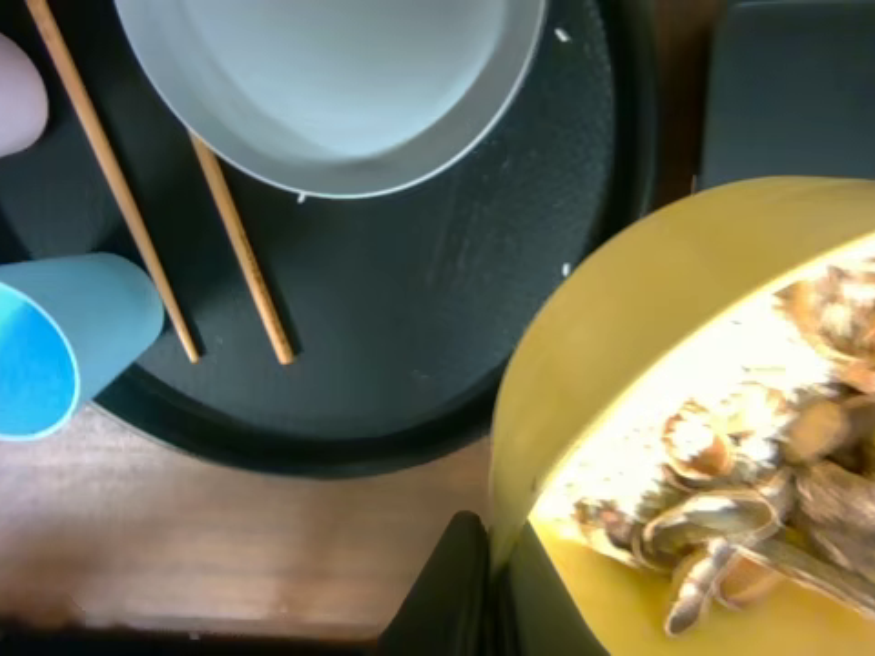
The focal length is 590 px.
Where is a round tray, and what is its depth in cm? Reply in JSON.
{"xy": [414, 274], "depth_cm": 31.0}
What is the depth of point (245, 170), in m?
0.279
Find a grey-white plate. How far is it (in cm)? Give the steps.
Location: (341, 93)
Endpoints: (164, 99), (511, 99)
Apparent size = 511 − 164 = 347 px
Real size ≈ 16.0 cm
Depth = focal length × real size ÷ apparent size = 590 × 16.0 ÷ 347 = 27.2 cm
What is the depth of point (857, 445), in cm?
11.4
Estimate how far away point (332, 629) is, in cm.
41.0
